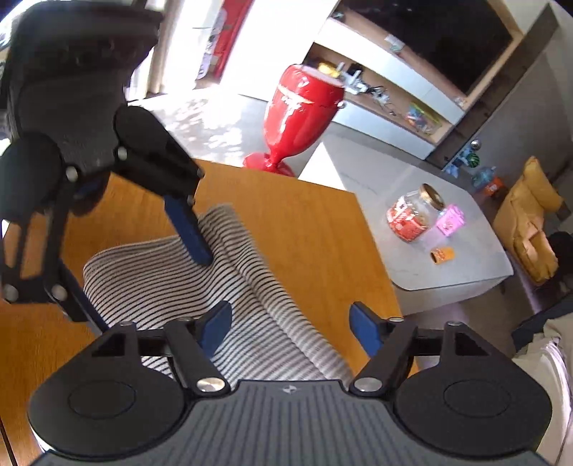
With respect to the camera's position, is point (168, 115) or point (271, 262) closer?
point (271, 262)

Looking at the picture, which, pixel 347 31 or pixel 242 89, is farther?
pixel 242 89

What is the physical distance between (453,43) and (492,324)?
2282 millimetres

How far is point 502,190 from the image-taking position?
135.47 inches

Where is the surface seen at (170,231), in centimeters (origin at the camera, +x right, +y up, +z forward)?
(-13.7, 1.4, 28.5)

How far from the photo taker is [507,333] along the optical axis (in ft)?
4.842

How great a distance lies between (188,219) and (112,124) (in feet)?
0.292

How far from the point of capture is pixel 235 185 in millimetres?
371

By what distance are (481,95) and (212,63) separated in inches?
98.53

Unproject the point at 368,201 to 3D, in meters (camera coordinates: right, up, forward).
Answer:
(0.221, 0.119, 0.725)

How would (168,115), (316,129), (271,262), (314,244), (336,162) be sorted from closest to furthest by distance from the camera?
(271,262), (314,244), (336,162), (316,129), (168,115)

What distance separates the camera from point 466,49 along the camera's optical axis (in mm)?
1484

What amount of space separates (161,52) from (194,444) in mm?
1661

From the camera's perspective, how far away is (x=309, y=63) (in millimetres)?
1743

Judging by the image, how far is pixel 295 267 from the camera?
333mm

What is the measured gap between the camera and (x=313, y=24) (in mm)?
1295

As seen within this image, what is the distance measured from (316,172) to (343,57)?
156.3cm

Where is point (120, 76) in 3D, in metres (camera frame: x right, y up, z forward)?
(-0.099, 0.098, 0.110)

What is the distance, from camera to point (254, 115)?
1582mm

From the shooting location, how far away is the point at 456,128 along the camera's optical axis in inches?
88.22

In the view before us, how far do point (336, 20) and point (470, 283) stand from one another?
174.5 centimetres

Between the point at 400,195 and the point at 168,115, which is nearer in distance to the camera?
the point at 400,195

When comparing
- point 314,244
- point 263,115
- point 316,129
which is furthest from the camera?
point 263,115
